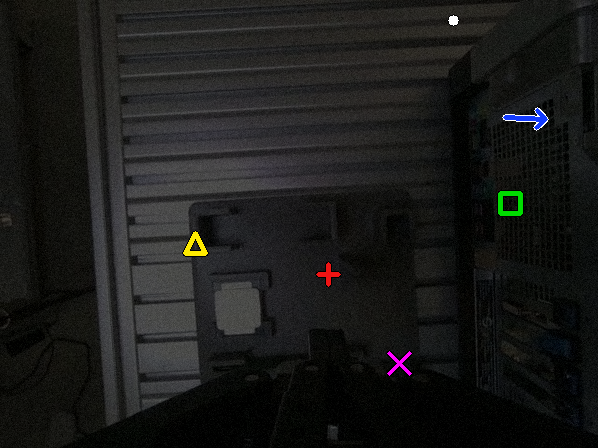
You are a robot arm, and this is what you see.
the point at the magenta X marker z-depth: 36.2 centimetres
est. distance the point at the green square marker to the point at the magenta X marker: 18.4 centimetres
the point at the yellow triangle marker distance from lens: 31.7 centimetres
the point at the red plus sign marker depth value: 35.7 centimetres
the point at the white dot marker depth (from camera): 35.8 centimetres
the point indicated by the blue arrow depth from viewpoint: 23.8 centimetres
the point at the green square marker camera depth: 28.3 centimetres
